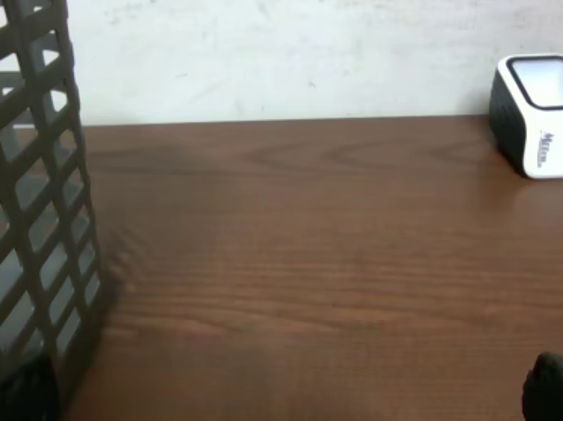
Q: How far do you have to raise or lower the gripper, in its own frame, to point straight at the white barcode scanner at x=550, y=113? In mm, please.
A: Go 50 millimetres down.
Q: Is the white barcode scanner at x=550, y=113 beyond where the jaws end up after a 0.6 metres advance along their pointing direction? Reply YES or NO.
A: NO
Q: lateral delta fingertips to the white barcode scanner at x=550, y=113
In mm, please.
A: It's 243 millimetres to the right.
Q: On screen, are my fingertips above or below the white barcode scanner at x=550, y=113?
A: The fingertips appear below the white barcode scanner at x=550, y=113 in the image.
